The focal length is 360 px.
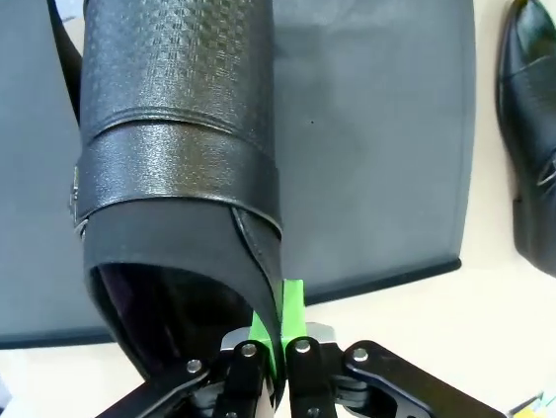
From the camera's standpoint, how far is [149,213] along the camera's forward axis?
0.301ft

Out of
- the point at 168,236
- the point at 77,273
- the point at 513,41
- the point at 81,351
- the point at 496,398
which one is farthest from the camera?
the point at 496,398

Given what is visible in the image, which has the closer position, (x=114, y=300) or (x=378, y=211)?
(x=114, y=300)

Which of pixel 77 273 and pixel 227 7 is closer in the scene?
pixel 227 7

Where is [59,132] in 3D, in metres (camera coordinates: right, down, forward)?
(-0.122, -0.042, 0.172)

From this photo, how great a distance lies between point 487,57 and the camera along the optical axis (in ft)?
0.90

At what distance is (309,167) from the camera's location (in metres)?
0.20

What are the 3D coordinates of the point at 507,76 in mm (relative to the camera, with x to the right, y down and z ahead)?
(209, -120, 265)

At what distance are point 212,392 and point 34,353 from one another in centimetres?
35.5

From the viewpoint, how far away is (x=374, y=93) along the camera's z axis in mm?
186

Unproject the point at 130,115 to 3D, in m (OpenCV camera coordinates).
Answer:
(-0.043, -0.027, 0.096)

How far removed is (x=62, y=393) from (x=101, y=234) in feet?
1.26

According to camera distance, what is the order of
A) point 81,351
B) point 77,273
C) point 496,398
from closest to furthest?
point 77,273 → point 81,351 → point 496,398

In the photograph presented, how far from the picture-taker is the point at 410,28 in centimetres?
17.0

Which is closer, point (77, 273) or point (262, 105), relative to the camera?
point (262, 105)

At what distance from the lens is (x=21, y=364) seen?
0.32m

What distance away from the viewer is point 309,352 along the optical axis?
0.10m

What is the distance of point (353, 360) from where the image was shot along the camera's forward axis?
9.7cm

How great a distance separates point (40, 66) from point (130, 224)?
135 mm

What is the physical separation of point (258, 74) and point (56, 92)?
123 millimetres

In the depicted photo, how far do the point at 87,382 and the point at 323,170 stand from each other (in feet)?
1.14

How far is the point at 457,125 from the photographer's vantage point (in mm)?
200

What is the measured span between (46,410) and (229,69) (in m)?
0.48
